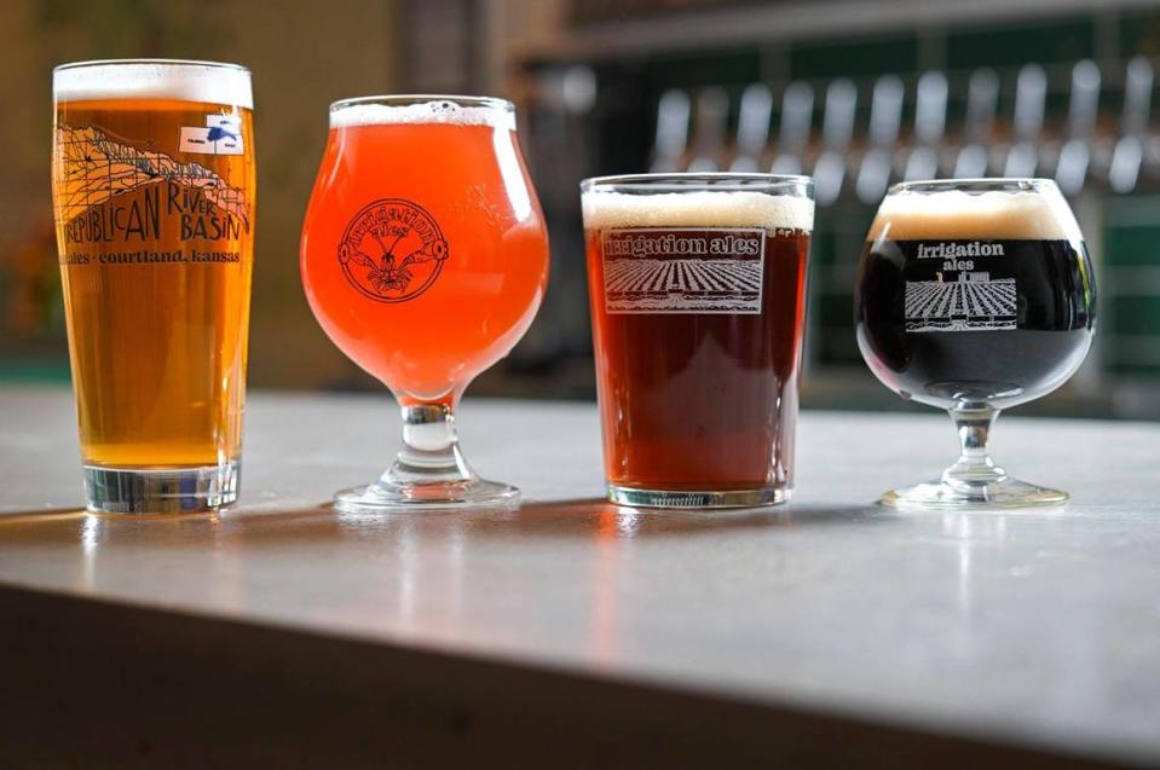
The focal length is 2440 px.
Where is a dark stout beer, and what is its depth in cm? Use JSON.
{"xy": [974, 300], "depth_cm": 91.9}
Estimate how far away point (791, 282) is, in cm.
92.5
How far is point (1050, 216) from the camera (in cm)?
93.3
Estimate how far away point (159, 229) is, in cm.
88.3
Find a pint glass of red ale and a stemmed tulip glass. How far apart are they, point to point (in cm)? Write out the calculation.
Pint glass of red ale: pixel (697, 334), depth ≈ 91.2 cm
Stemmed tulip glass: pixel (425, 273), depth ≈ 93.0 cm
Difference in the image plane ≈ 10.6 cm
Depth difference = 93.0 - 91.2 = 1.8 cm
Distance = √(difference in the image plane² + depth difference²) = √(10.6² + 1.8²) = 10.8 cm
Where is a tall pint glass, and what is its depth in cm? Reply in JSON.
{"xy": [157, 277], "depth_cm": 88.7}
